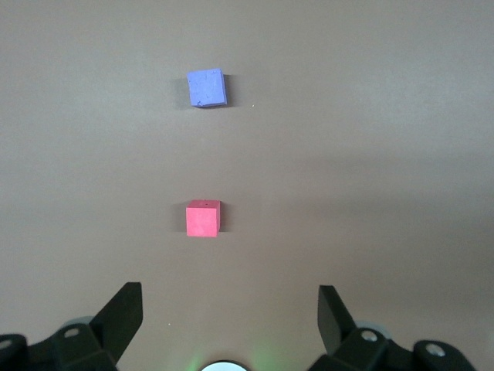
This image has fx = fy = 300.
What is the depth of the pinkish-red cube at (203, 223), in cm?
61.7
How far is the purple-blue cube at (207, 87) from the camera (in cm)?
54.3
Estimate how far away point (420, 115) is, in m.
0.595
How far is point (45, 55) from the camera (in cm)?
58.1
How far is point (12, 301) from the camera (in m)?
0.695
